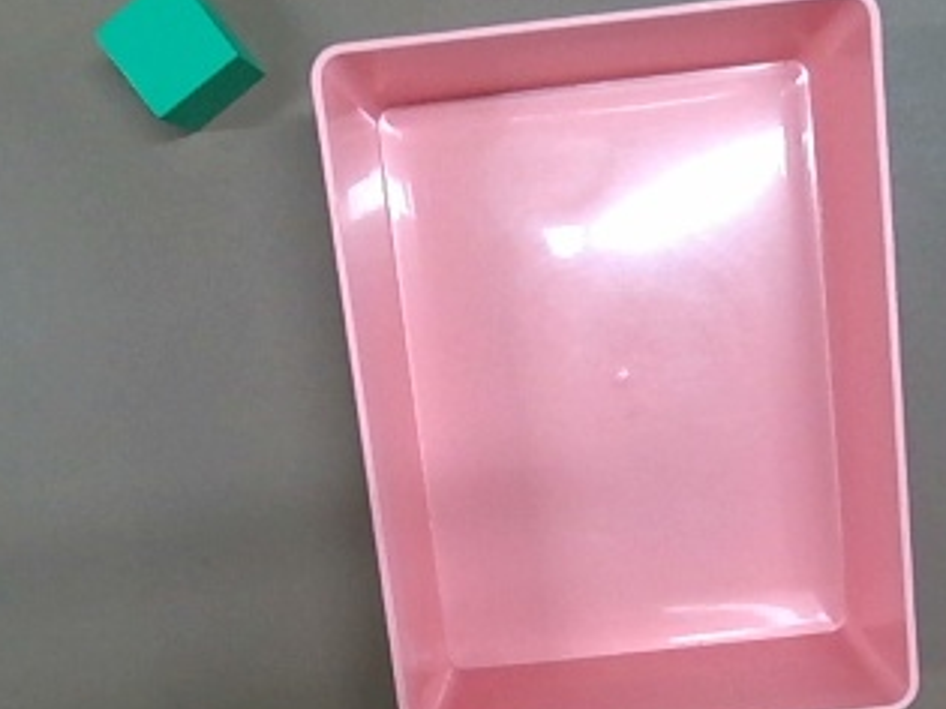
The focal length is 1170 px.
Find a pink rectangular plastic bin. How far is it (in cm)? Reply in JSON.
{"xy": [611, 223], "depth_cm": 59.2}
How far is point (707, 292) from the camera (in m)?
0.598
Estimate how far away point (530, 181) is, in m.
0.589
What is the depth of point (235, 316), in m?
0.604
